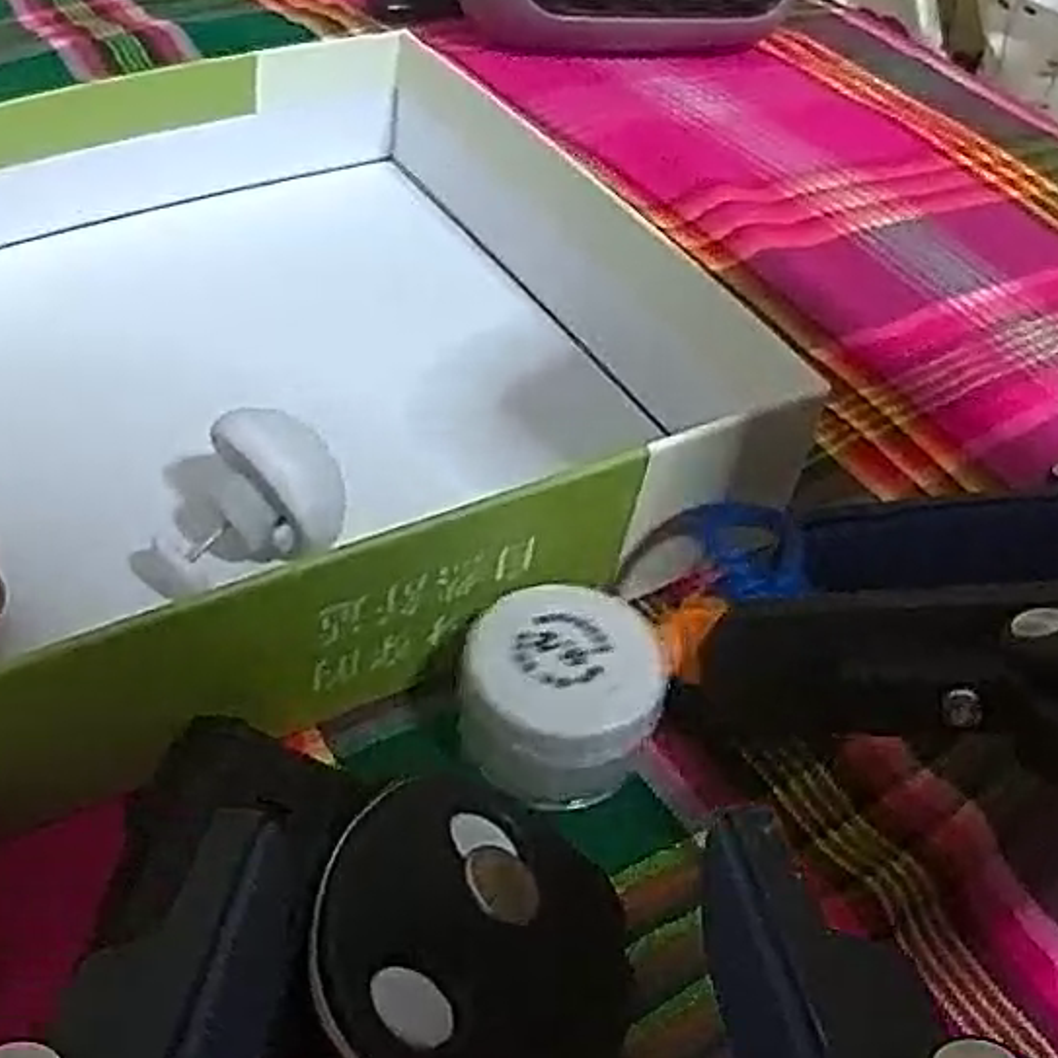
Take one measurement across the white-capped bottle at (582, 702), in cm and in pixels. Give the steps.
True size ≈ 2.7 cm
Endpoints: (459, 672), (658, 722)
Size in the image = sqrt((658 - 459)^2 + (722 - 672)^2) = 205 px
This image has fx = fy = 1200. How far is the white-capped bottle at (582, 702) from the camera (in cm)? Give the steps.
Distance = focal length * true size / size in the image = 1200 * 2.7 / 205 = 15.8 cm
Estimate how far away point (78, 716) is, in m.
0.139
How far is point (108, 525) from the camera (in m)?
0.191
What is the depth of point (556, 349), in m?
0.237
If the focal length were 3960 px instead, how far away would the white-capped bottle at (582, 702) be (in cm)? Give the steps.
Distance = focal length * true size / size in the image = 3960 * 2.7 / 205 = 52.2 cm
